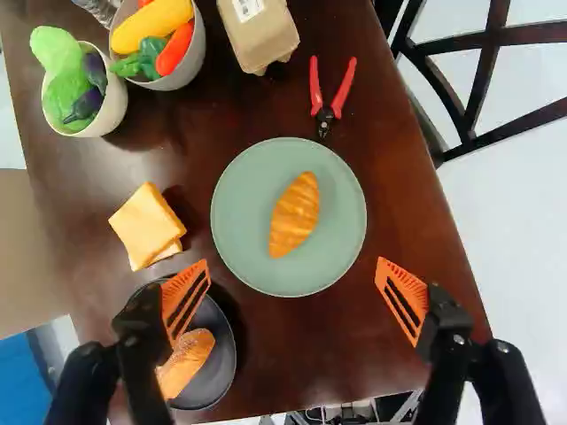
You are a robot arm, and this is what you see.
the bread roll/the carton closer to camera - The carton
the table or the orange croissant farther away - The table
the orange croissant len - 11 cm
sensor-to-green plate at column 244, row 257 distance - 37 cm
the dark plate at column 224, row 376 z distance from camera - 38 cm
